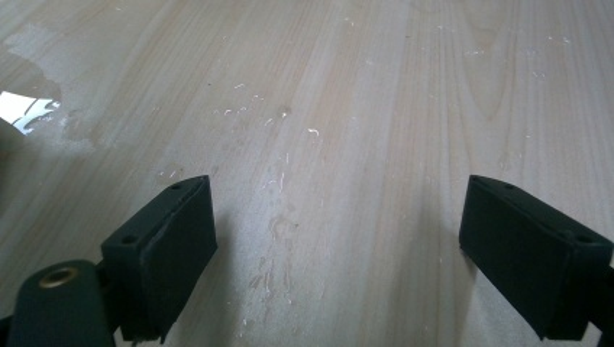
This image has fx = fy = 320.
Please tell me the depth of pixel (x=15, y=292) as seen from the camera.
Answer:
Maybe 8.5 cm.
Please tell me the depth of pixel (x=524, y=57) as seen from the camera.
Answer:
Maybe 14.5 cm.
Please tell me the depth of pixel (x=264, y=256) as seen from the camera.
Answer:
Maybe 10.0 cm.
Please tell me the depth of pixel (x=539, y=133) as seen from the camera.
Answer:
Maybe 12.4 cm.
Please tell me the depth of pixel (x=553, y=123) as seen from the camera.
Answer:
Maybe 12.6 cm.
Please tell me the depth of pixel (x=445, y=305) as seen from the camera.
Answer:
Maybe 9.3 cm.
How long would a straight line from pixel (x=524, y=57) to pixel (x=445, y=305) be?
Answer:
They're about 12.3 cm apart.
Now find how far pixel (x=15, y=292) is from pixel (x=553, y=123).
Answer:
About 19.1 cm.
